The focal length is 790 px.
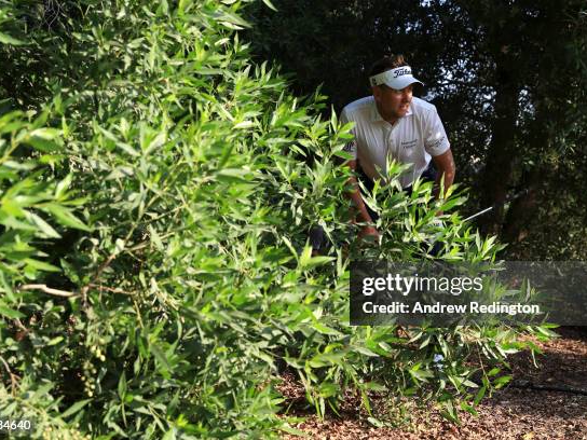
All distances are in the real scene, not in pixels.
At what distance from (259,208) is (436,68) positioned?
3980 millimetres

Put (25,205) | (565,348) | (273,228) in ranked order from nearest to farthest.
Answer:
(25,205) → (273,228) → (565,348)

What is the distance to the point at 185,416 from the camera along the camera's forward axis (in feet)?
9.73

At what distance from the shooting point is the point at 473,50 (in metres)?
6.97

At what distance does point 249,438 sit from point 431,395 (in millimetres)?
1365

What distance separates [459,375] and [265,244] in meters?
1.29

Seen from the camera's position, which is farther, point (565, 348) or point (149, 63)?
point (565, 348)

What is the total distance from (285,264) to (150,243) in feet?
3.95

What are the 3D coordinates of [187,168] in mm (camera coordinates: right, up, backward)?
(-359, 173, -2684)

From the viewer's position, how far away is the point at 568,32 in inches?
227

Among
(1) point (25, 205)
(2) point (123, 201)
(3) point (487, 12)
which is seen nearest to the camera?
(1) point (25, 205)

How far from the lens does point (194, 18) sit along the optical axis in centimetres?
304

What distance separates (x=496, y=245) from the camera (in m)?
3.98

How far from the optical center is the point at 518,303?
13.2 ft

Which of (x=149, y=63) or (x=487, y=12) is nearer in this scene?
(x=149, y=63)

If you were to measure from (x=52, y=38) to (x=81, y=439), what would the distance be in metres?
1.57

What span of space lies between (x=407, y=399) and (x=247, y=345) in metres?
1.82

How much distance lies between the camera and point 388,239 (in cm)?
395

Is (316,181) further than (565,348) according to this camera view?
No

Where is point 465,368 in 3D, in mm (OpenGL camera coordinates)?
(890, -767, -4113)

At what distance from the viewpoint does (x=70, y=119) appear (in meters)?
2.96

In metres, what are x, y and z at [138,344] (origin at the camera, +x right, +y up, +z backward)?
(-0.51, -0.41, -2.63)

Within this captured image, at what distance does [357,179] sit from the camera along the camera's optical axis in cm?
440
